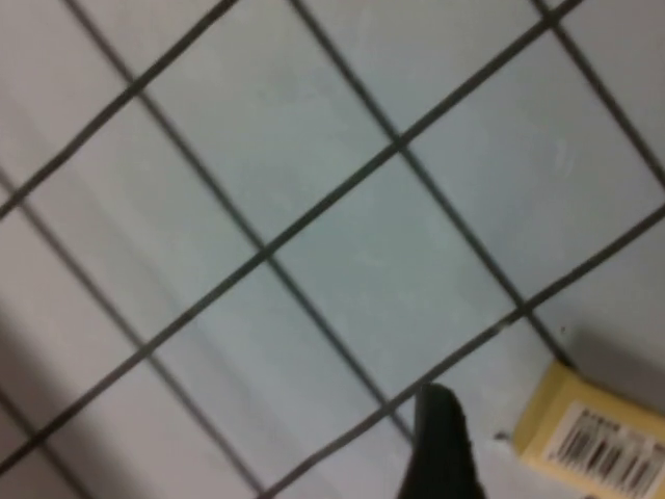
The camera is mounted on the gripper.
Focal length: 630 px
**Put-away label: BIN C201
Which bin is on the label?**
The label says bin C201.

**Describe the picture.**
It is a slightly blurry view of a pale tiled surface with dark grout lines, with a yellow barcoded object in the bottom right corner and a dark shape beside it.

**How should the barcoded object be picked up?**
Grip it gently by its opposite sides, keeping the label clear so it isn't scuffed.

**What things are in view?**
A yellow box-like object with a barcode label, pale tiles with dark grout, and a blurry dark shape at the bottom edge.

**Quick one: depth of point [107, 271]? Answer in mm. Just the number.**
196

